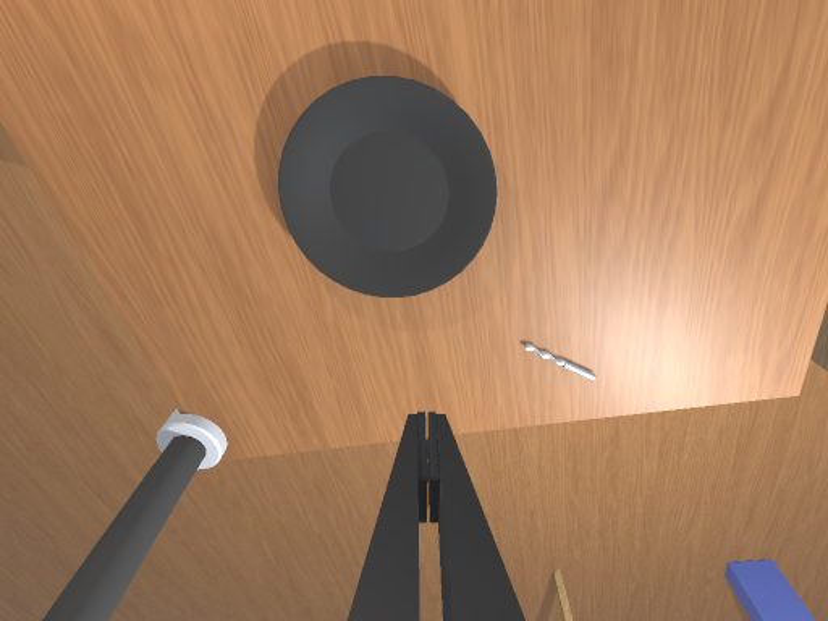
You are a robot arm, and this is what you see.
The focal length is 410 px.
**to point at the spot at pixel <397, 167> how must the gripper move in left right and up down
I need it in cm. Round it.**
2 cm to the left and 2 cm up

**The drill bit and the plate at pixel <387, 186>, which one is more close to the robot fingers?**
the plate

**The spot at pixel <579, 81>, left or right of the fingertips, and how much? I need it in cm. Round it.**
14 cm to the right

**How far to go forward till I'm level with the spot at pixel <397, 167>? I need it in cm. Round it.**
32 cm

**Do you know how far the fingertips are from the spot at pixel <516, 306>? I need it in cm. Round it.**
36 cm

